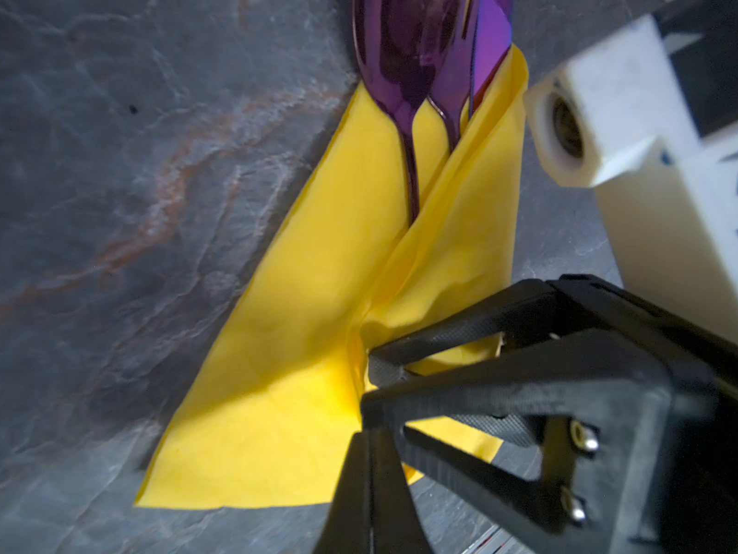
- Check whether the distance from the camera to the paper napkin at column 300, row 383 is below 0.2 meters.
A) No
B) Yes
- B)
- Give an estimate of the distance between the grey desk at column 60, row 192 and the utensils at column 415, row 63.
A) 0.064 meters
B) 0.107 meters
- B)
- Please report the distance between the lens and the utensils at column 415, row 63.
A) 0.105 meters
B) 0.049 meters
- A)
